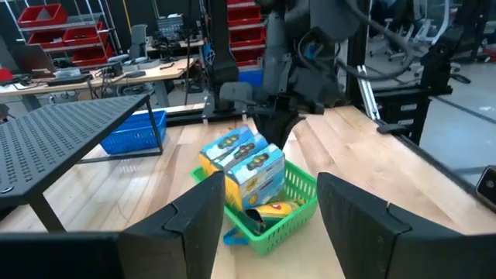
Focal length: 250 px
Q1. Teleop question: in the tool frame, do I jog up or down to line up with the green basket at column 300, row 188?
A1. down

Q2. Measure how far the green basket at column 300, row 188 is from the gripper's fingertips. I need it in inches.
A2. 9.4in

